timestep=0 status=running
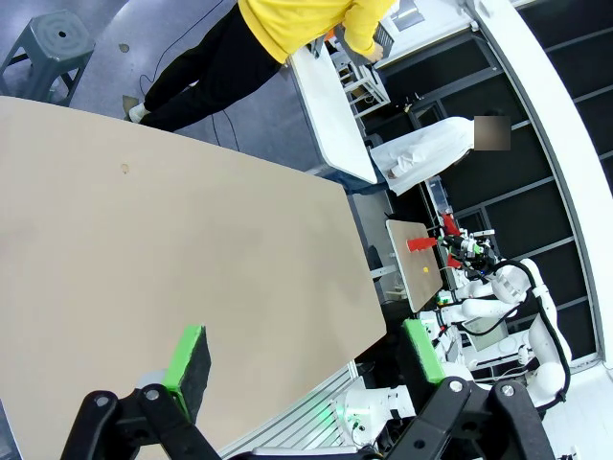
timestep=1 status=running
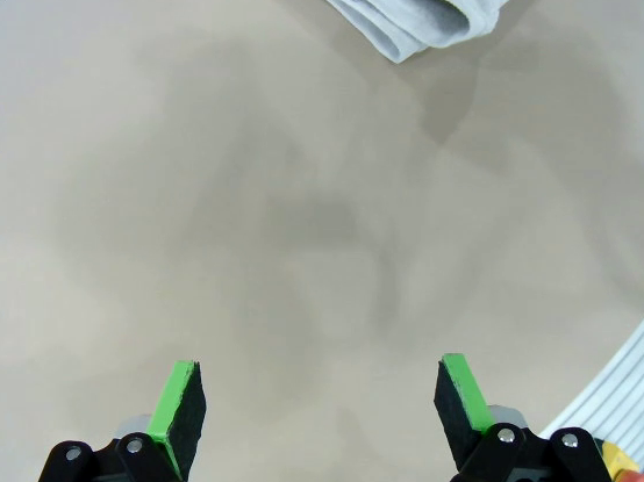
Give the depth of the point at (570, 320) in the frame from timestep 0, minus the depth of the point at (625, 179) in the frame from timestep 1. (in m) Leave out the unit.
3.03

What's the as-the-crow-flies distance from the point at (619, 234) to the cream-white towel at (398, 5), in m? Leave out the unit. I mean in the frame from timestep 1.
0.26

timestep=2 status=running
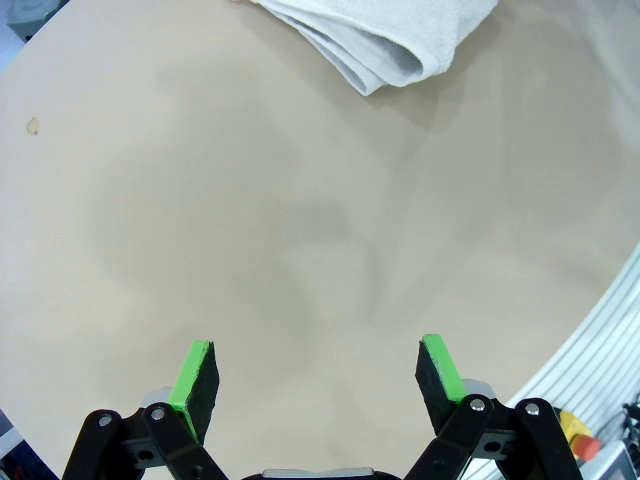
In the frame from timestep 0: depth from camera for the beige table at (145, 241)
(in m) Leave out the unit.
0.52

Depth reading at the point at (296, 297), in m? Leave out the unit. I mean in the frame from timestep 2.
0.28

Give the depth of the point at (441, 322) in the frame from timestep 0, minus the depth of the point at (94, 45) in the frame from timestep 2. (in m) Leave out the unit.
1.84

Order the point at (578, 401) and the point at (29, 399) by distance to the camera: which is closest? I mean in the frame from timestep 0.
point at (29, 399)

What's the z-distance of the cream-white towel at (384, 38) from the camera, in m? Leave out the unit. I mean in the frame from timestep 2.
0.27

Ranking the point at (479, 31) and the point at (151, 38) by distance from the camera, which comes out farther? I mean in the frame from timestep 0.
point at (479, 31)

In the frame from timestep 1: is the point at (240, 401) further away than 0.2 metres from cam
Yes.

